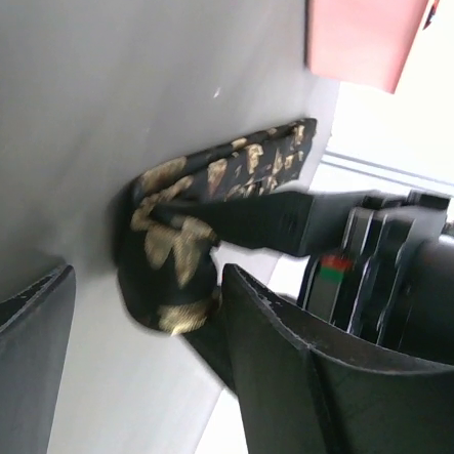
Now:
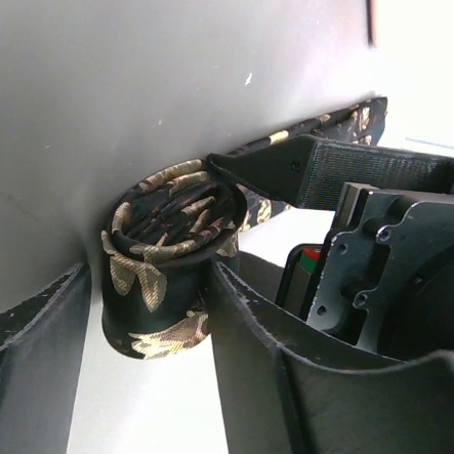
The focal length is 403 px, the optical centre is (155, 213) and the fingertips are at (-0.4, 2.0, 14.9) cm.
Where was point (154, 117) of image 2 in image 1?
[143, 123]
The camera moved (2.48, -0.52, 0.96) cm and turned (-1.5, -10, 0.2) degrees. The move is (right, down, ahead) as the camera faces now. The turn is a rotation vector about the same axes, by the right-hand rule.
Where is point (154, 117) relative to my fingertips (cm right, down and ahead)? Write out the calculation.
Match in image 1: (143, 123)
Lens distortion: small
With the camera's turn undone = (143, 123) rotated by (1.5, 10, -0.2) degrees = (214, 111)
Shift in x = 214 - 154 = 60 px
Pixels from centre = 214 - 155 = 59 px
Depth = (focal length * move right - pixels from centre * move ahead) / shift = (403 * 2.48 - 59 * 0.96) / 60 = (999.44 - 56.64) / 60 = 942.8 / 60 = 15.7 cm
Right of the camera = (x - centre x) * depth / focal length = (154 - 155) * 15.7 / 403 = 0.0 cm
Down from the camera = (y - centre y) * depth / focal length = (117 - 213) * 15.7 / 403 = -3.7 cm
From the fingertips = (right, down, depth) - fingertips = (0.0, -3.7, 15.7) - (-0.4, 2.0, 14.9) = (0.4, -5.7, 0.8) cm
Is that point where the fingertips would close? no
